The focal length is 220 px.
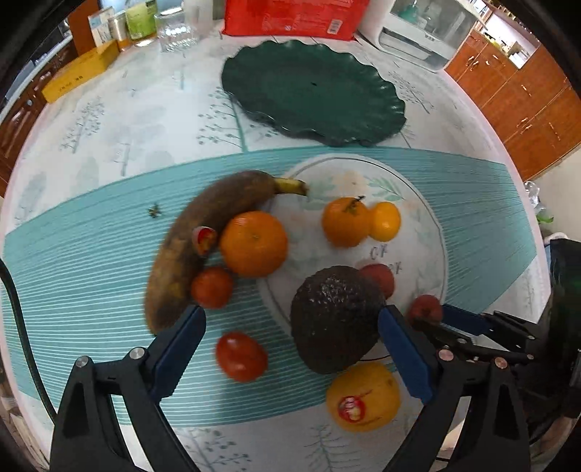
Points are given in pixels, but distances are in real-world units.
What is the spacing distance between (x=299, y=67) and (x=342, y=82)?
0.065 m

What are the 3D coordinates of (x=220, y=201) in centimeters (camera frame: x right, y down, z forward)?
(-4.6, -3.0, 14.5)

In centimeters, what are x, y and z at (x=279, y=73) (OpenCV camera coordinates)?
(-1.3, -23.1, 23.4)

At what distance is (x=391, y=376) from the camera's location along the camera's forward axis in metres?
0.121

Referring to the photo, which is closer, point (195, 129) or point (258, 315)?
point (258, 315)

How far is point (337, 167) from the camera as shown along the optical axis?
209mm

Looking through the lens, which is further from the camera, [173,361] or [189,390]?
[189,390]

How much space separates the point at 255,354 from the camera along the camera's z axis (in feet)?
0.427

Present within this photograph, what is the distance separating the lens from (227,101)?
215 mm

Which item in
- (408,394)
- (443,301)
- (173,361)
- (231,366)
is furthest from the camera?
(443,301)

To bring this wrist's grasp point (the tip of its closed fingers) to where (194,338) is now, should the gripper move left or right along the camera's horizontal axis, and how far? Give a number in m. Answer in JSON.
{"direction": "left", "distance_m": 0.046}

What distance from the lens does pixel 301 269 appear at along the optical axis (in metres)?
0.175

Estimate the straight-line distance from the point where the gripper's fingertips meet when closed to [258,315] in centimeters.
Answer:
4.1

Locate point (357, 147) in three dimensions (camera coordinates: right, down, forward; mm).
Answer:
(76, -109, 223)

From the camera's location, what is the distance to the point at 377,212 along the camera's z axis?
0.173 metres

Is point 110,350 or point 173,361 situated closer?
point 173,361

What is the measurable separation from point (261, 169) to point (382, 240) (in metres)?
0.124

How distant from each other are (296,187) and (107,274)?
178mm

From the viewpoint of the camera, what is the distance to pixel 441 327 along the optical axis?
133 mm

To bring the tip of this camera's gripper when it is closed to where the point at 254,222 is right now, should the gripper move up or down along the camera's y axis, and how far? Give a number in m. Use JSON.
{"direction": "up", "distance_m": 0.050}

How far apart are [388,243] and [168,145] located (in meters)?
0.239

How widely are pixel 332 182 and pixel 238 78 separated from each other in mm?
172

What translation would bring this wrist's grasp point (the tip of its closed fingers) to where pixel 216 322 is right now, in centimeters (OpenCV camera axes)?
(-5.4, 2.3, 2.3)

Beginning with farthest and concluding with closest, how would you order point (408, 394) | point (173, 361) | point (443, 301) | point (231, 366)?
point (443, 301) → point (408, 394) → point (231, 366) → point (173, 361)

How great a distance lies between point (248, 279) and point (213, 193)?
0.224ft

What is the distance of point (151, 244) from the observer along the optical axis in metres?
0.160

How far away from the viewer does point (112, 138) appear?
17.9cm
